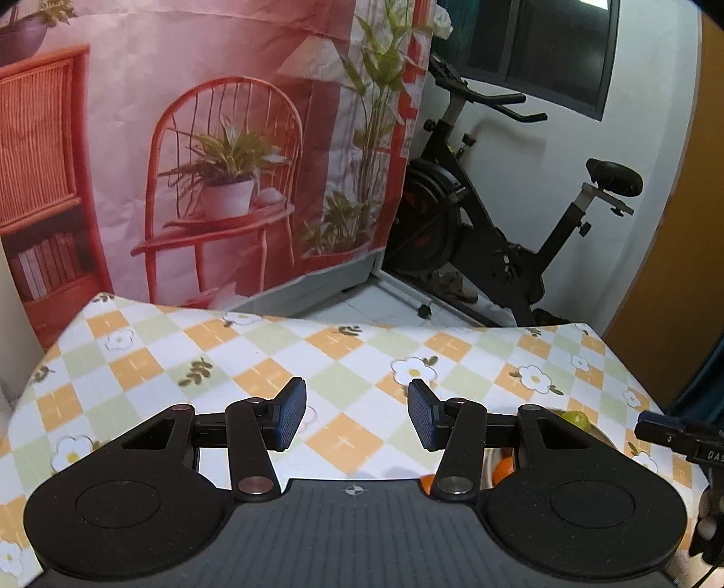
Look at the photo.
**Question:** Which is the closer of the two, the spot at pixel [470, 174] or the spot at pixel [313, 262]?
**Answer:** the spot at pixel [313, 262]

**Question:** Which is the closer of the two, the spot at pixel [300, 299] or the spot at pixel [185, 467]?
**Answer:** the spot at pixel [185, 467]

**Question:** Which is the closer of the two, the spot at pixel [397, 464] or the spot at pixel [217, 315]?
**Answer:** the spot at pixel [397, 464]

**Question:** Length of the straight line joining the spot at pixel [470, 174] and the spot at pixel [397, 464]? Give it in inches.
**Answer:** around 56.5 inches

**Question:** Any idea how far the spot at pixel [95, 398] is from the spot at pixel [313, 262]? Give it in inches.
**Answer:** around 34.0 inches

